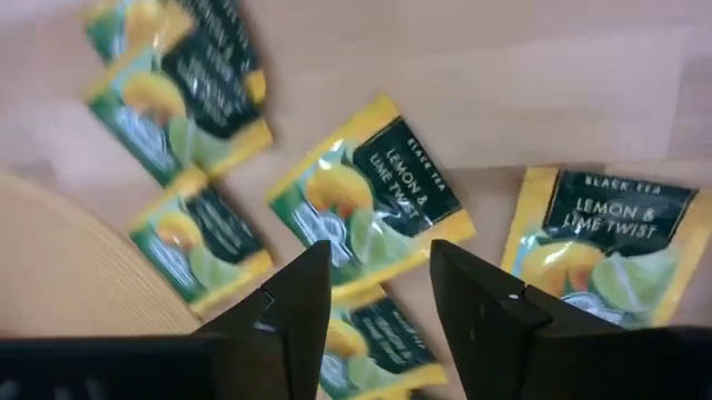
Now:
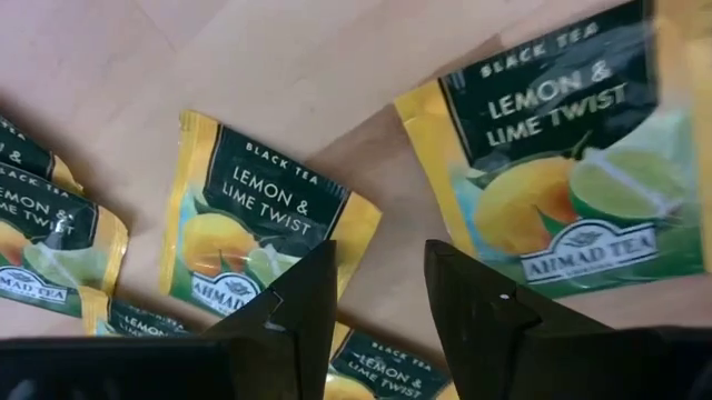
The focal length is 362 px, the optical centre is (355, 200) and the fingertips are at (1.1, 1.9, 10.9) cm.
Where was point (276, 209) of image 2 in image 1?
[403, 192]
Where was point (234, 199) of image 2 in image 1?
[375, 168]
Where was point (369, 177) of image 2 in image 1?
[477, 201]
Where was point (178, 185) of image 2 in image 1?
[334, 137]
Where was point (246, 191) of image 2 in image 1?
[388, 168]
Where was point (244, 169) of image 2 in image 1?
[397, 153]
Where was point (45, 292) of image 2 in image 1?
[158, 156]
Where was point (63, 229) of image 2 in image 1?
[220, 119]
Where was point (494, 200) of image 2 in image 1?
[543, 255]
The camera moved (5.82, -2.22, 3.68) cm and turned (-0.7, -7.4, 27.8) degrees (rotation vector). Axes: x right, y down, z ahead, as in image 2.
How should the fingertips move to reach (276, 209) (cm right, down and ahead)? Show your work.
In image 1: (403, 192)
Lens distortion: small
With the camera's turn undone = (403, 192) rotated by (0.7, 7.4, -27.8) degrees = (439, 154)
Parallax in x = 439 − 276 = 163 px
Pixels from centre = 439 − 355 = 84 px
Depth = (focal length × move right − pixels from centre × move ahead) / parallax = (362 × 5.82 − 84 × 3.68) / 163 = (2106.84 − 309.12) / 163 = 1797.72 / 163 = 11.0 cm
Right of the camera = (x − centre x) × depth / focal length = (276 − 355) × 11.0 / 362 = -2.4 cm
Down from the camera = (y − centre y) × depth / focal length = (209 − 200) × 11.0 / 362 = 0.3 cm
From the fingertips = (right, down, depth) − fingertips = (-2.4, 0.3, 11.0) − (1.1, 1.9, 10.9) = (-3.5, -1.6, 0.1) cm
Between the fingers? maybe
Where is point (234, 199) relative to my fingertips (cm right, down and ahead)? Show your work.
In image 1: (375, 168)
Lens distortion: small
With the camera's turn undone = (375, 168) rotated by (0.7, 7.4, -27.8) degrees = (402, 146)
Parallax in x = 402 − 234 = 168 px
Pixels from centre = 402 − 355 = 47 px
Depth = (focal length × move right − pixels from centre × move ahead) / parallax = (362 × 5.82 − 47 × 3.68) / 168 = (2106.84 − 172.96) / 168 = 1933.88 / 168 = 11.5 cm
Right of the camera = (x − centre x) × depth / focal length = (234 − 355) × 11.5 / 362 = -3.8 cm
Down from the camera = (y − centre y) × depth / focal length = (199 − 200) × 11.5 / 362 = 0.0 cm
From the fingertips = (right, down, depth) − fingertips = (-3.8, 0.0, 11.5) − (1.1, 1.9, 10.9) = (-4.9, -1.9, 0.6) cm
Between the fingers? maybe
